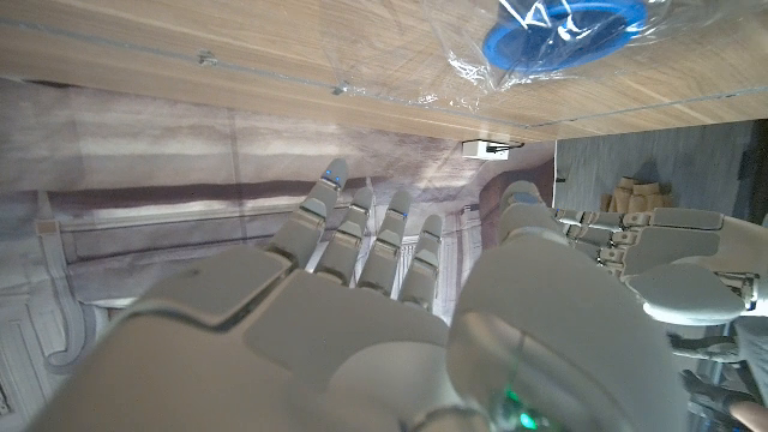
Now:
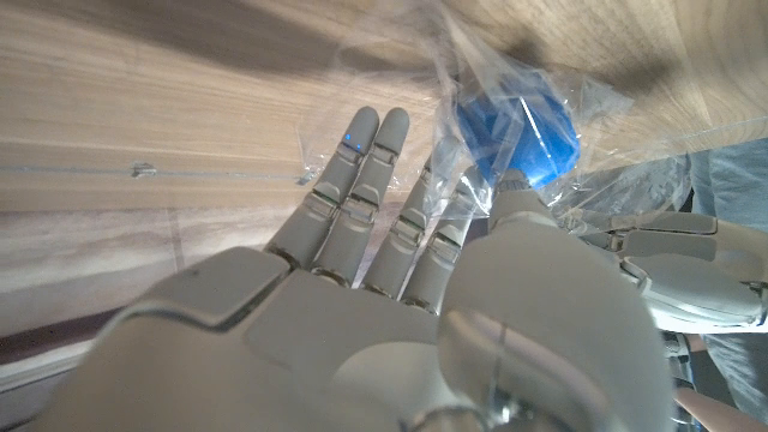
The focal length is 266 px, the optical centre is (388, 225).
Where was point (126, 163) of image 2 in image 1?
[194, 49]
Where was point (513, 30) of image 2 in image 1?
out of view
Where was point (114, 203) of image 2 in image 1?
[186, 94]
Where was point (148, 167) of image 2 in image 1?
[210, 56]
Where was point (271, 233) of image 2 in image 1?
[311, 146]
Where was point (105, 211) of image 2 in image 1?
[179, 102]
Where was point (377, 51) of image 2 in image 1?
out of view
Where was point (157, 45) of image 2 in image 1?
out of view
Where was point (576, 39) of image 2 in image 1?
out of view
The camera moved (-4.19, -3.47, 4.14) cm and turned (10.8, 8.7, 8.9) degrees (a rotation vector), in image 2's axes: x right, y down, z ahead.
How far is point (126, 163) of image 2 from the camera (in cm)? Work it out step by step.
Match in image 1: (194, 49)
Lens distortion: small, but non-square pixels can throw off triangulation
Depth ≈ 24.8 cm
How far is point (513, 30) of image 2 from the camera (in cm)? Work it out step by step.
Match in image 1: out of view, so can't triangulate
Depth ≈ 13.0 cm
